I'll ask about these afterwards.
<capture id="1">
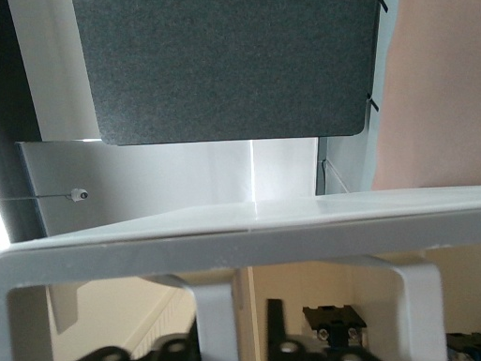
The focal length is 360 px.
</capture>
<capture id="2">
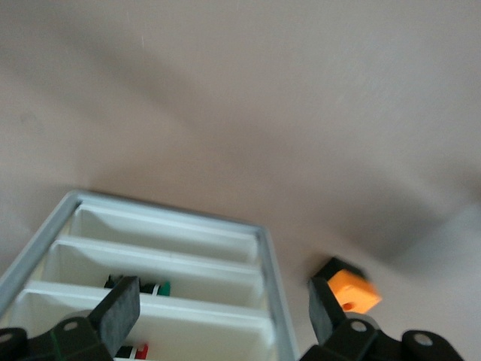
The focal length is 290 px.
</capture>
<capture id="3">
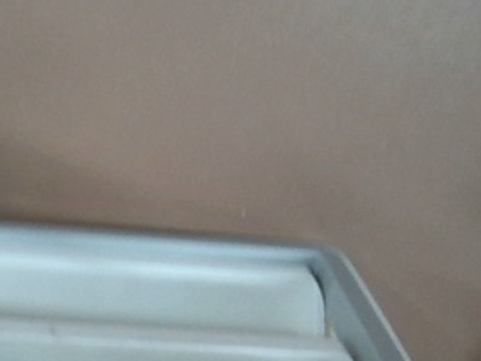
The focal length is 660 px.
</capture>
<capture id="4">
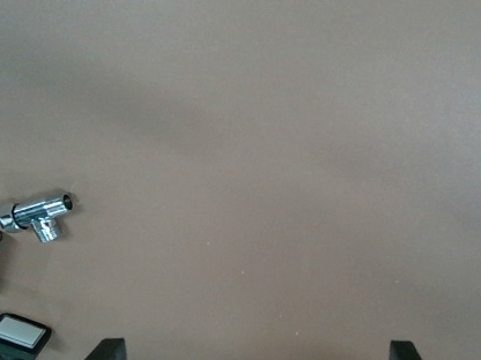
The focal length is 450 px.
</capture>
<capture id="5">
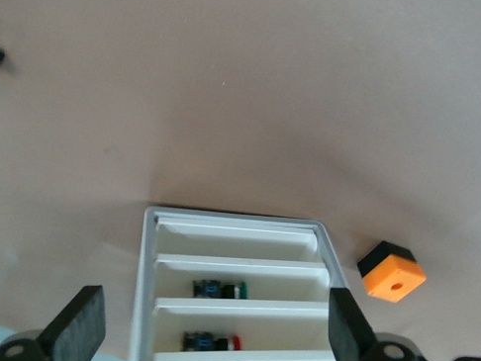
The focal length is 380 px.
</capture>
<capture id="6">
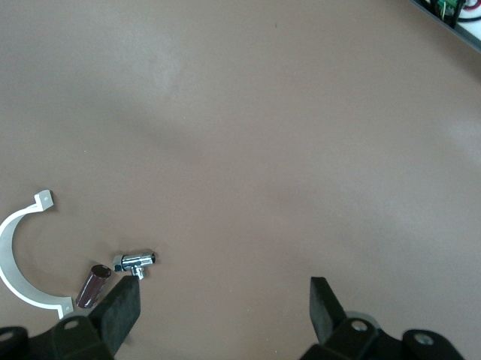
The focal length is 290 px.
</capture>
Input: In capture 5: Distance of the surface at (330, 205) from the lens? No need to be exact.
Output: 62 centimetres
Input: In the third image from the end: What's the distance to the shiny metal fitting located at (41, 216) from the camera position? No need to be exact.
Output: 40 centimetres
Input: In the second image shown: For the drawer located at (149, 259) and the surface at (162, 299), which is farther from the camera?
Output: the drawer located at (149, 259)
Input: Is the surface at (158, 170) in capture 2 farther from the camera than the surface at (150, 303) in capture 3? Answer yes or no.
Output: yes
